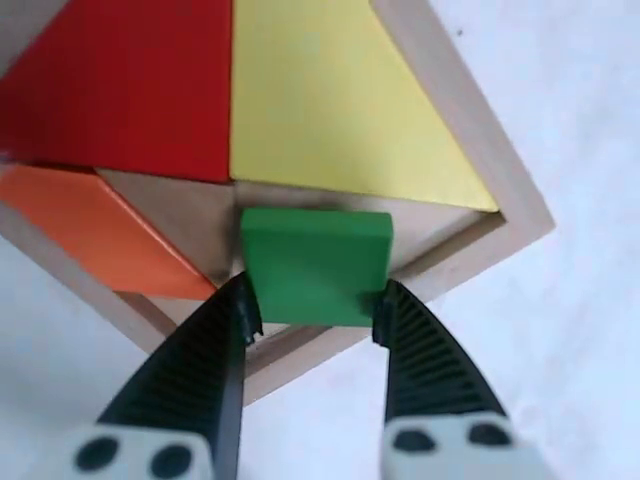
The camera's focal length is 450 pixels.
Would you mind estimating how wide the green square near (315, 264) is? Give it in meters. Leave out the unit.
0.038
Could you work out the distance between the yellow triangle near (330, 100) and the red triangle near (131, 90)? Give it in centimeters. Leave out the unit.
4.8
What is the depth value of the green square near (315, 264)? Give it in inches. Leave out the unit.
4.7
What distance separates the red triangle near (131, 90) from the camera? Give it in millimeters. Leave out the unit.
110
